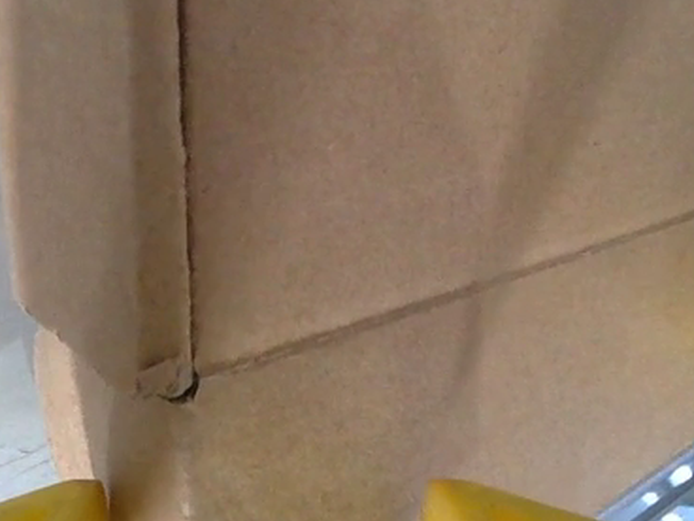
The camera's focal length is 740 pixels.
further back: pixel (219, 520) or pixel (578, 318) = Pixel (578, 318).
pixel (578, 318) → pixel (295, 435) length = 0.059 m.
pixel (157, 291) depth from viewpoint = 0.070 m.
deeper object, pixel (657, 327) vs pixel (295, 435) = Pixel (657, 327).
